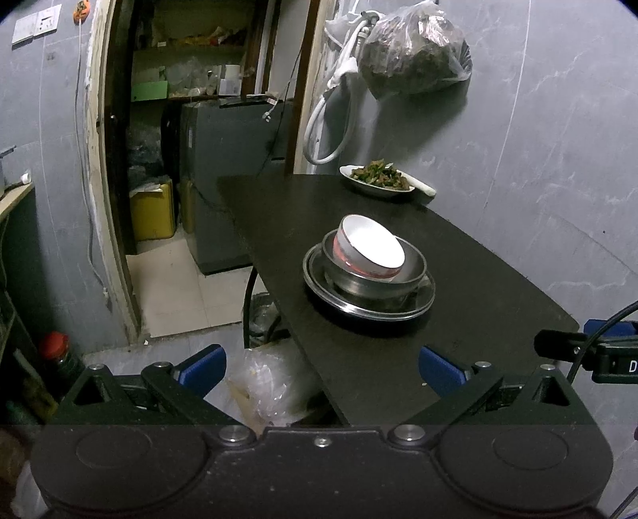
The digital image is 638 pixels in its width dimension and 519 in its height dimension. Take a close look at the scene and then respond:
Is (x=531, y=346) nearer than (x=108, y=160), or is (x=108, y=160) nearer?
(x=531, y=346)

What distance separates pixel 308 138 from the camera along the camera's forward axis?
0.85 m

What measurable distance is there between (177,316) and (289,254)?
1.09 metres

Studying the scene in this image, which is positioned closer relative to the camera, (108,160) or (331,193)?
(331,193)

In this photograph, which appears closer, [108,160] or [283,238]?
[283,238]

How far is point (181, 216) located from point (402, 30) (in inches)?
70.39

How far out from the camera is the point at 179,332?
121.3cm

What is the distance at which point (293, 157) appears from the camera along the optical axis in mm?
1091

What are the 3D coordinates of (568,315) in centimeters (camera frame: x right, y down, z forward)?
(46.8, 7.9, 42.4)

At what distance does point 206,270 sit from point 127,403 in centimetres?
160.9

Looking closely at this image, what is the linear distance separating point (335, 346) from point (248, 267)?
1.46m

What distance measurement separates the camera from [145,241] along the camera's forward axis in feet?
5.64

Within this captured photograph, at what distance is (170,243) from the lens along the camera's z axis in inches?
69.10

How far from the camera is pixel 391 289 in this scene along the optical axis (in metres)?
0.32

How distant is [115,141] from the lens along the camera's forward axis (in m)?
1.21

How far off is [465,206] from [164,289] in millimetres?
1427

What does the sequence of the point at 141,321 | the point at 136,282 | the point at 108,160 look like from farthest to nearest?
the point at 136,282
the point at 141,321
the point at 108,160

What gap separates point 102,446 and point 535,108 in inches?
27.81

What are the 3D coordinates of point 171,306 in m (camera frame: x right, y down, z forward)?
(-0.747, 0.159, 1.327)

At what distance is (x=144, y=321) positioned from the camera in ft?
3.98

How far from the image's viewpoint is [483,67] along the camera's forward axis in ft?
1.59

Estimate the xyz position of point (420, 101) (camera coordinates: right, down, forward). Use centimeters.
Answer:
(26.3, -46.7, 68.3)

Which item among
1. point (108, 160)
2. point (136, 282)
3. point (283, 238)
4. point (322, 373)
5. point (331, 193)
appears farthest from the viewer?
point (136, 282)
